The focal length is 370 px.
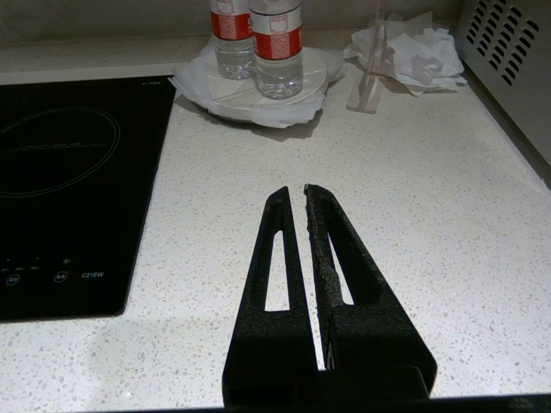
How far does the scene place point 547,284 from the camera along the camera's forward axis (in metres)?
0.35

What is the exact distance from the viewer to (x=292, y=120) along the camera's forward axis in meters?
0.48

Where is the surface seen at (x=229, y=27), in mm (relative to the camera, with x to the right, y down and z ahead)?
(-63, -246, 507)

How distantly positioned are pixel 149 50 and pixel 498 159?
0.58 metres

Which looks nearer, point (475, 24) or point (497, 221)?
point (497, 221)

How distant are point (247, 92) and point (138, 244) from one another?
0.27 meters

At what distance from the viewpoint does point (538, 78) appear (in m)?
0.44

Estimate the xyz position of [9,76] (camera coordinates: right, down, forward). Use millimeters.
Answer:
(-461, -225, 633)

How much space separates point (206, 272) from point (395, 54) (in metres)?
0.43

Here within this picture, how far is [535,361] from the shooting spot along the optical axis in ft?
1.00

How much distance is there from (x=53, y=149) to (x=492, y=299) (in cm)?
55.1

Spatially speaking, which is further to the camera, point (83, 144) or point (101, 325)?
point (83, 144)

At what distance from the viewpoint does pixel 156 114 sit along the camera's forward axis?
54.9cm

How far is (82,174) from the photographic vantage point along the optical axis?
0.46m

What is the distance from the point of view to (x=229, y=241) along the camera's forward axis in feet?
1.29

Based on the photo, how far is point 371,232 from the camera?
15.62 inches

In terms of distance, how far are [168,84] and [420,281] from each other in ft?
1.58

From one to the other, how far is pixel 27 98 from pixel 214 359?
0.53 metres

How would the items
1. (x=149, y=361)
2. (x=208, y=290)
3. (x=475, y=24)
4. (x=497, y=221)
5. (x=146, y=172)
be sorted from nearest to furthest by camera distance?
(x=149, y=361) → (x=208, y=290) → (x=497, y=221) → (x=146, y=172) → (x=475, y=24)

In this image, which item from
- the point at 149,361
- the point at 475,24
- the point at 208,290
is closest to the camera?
the point at 149,361

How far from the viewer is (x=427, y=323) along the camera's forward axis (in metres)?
0.33

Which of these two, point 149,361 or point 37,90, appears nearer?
point 149,361

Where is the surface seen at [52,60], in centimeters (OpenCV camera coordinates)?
(-39.2, -25.7, 64.4)
